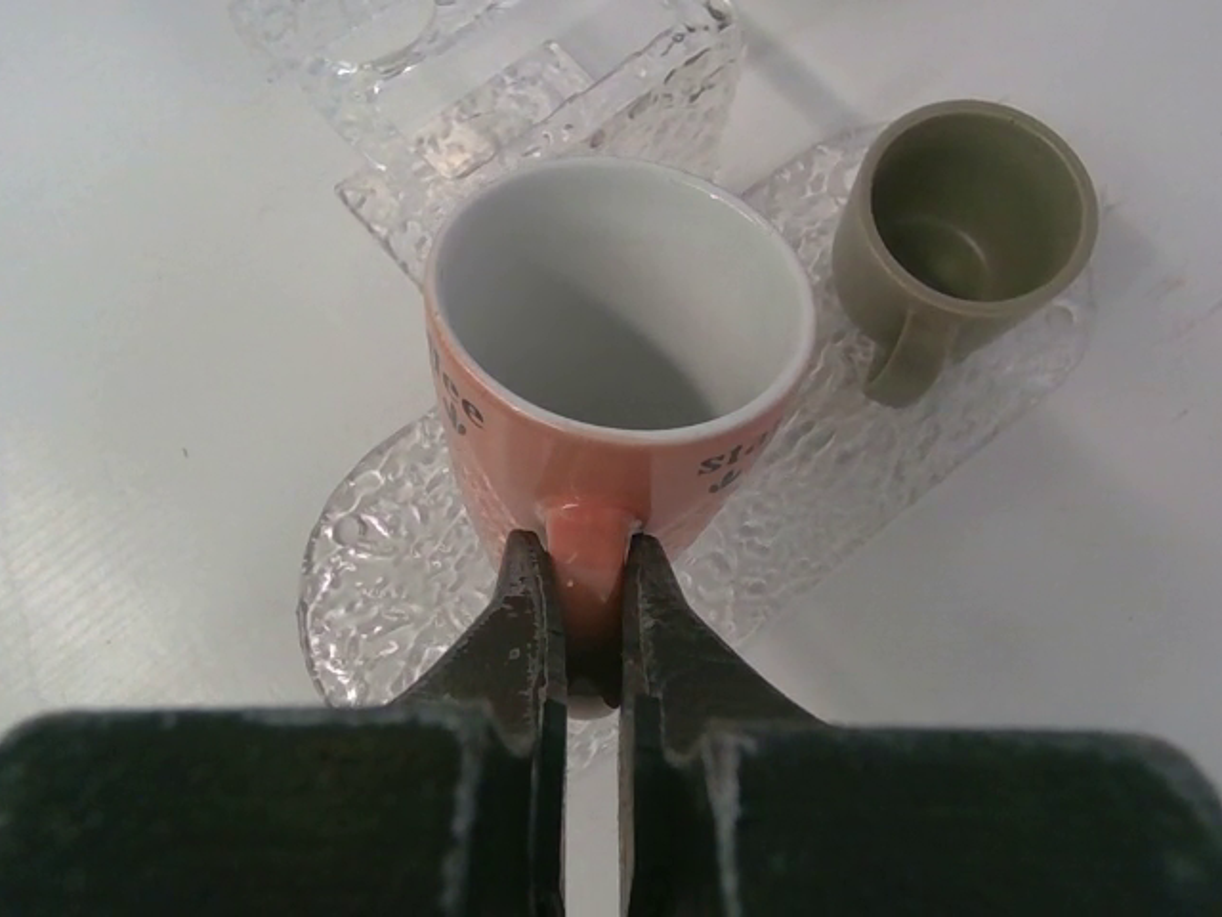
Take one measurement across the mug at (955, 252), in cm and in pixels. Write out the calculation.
Actual size ≈ 6.3 cm
Edges: (874, 143), (1010, 325)
Size in pixels = sqrt((1010 - 874)^2 + (325 - 143)^2) = 227 px
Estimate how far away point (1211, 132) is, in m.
0.293
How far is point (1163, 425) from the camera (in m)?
0.263
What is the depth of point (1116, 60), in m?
0.302
